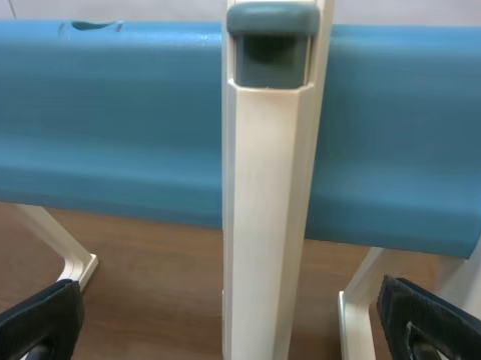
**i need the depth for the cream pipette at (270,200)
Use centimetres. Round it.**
Approx. 9 centimeters

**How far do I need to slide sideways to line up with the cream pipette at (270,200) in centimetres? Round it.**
1 centimeter right

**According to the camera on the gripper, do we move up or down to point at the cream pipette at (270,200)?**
Up

